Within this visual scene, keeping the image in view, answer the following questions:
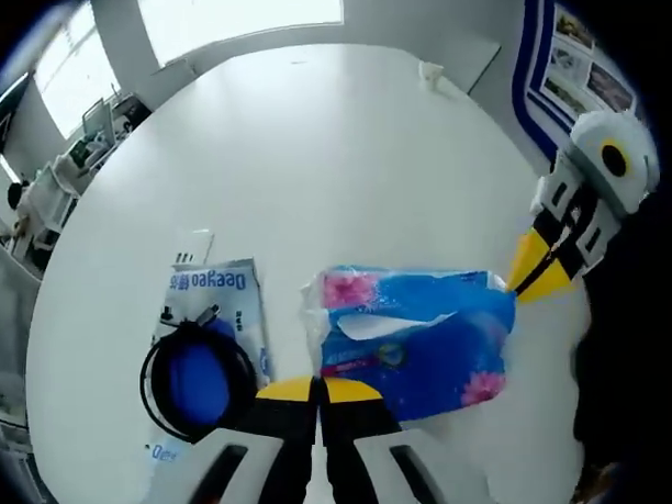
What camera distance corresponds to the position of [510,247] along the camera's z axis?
0.230 m

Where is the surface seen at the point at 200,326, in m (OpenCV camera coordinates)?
(-0.141, 0.076, 0.203)

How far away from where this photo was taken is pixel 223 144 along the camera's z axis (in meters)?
0.376

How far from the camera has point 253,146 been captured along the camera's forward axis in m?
0.355

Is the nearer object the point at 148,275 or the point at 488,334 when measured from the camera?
the point at 488,334

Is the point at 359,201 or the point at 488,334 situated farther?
the point at 359,201

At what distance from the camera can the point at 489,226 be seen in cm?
24.5

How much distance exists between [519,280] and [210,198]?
374 mm

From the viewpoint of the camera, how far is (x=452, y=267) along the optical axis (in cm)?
22.3

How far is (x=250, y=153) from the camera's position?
0.345 m

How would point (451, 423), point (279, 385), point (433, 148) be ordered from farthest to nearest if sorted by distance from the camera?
point (433, 148)
point (451, 423)
point (279, 385)

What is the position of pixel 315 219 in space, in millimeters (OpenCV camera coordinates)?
(-23, -38, 265)

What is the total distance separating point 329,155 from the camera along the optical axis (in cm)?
32.1

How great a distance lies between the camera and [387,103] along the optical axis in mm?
410

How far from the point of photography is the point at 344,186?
0.287 m

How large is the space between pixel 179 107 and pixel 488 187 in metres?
0.997

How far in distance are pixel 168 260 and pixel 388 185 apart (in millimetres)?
310

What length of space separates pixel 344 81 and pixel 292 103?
0.609 ft

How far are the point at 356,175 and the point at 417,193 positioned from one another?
8.3cm

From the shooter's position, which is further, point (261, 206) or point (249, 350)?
point (261, 206)

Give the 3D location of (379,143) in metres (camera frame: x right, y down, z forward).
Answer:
(0.067, -0.170, 0.331)

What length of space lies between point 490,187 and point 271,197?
12.23 inches

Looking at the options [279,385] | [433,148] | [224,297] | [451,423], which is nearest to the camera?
[279,385]
